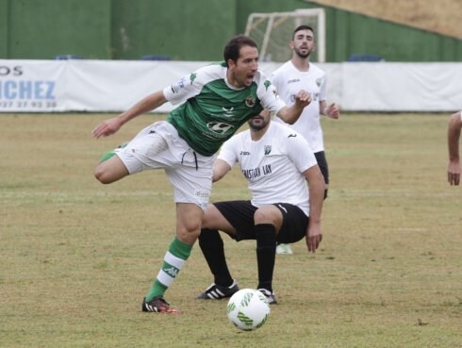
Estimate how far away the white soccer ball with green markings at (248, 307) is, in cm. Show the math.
Edges: (226, 309), (270, 309)
Real size ≈ 28.9 cm
Apparent size = 270 - 226 = 44 px
Focal length ≈ 2270 px
Depth = focal length · real size / apparent size = 2270 · 28.9 / 44 = 1491.0 cm
